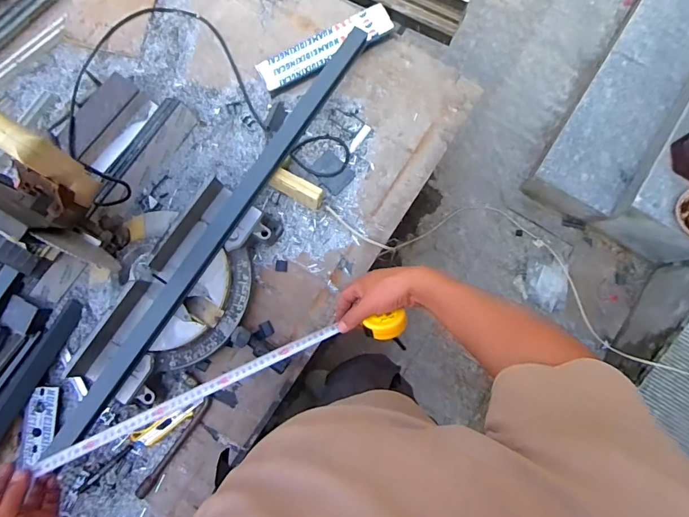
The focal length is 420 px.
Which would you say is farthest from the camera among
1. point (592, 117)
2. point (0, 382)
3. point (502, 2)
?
point (502, 2)

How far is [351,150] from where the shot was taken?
0.974m

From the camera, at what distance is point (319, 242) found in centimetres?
95.1

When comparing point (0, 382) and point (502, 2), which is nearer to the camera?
point (0, 382)

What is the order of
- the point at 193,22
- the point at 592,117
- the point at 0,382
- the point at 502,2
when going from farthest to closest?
the point at 502,2 > the point at 592,117 > the point at 193,22 > the point at 0,382

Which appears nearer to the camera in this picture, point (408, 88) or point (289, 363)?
point (289, 363)

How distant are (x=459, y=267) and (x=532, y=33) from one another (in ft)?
3.424

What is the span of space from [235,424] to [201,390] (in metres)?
0.311

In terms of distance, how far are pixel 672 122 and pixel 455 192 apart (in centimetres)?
77.4

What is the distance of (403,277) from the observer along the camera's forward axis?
0.608m

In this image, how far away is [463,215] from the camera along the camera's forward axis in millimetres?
1674

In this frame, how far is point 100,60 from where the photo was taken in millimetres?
985

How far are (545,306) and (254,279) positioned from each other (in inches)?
47.25

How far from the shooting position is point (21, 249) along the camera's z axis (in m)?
0.740

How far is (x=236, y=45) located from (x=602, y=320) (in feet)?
5.096

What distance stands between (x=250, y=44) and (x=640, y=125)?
1427 mm

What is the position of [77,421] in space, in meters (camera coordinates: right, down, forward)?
(-0.517, 0.315, 0.798)

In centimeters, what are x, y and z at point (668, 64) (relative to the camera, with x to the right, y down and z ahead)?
(123.1, -73.9, 165.8)

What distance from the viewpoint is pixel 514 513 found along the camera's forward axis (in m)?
0.221

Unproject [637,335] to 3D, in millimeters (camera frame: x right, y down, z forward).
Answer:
(1007, 266, 1496)

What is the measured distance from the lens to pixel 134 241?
86.5 cm

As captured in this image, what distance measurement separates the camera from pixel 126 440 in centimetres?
88.2

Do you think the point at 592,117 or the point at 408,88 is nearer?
the point at 408,88
